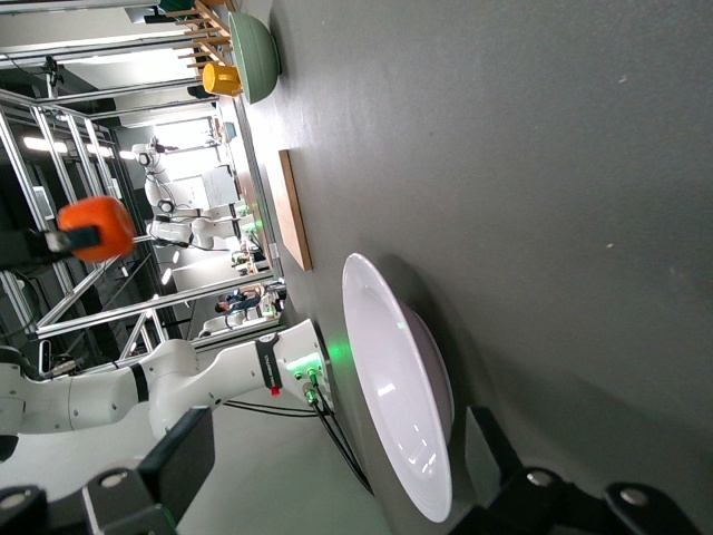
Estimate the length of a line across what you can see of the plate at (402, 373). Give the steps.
True span ~ 18.4 cm
Edges: (362, 256), (448, 514)
Apparent span = sqrt((448 - 362)**2 + (514 - 256)**2) = 272 px
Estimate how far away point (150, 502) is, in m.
0.096
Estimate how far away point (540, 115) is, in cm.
16.3
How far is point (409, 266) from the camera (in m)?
0.341
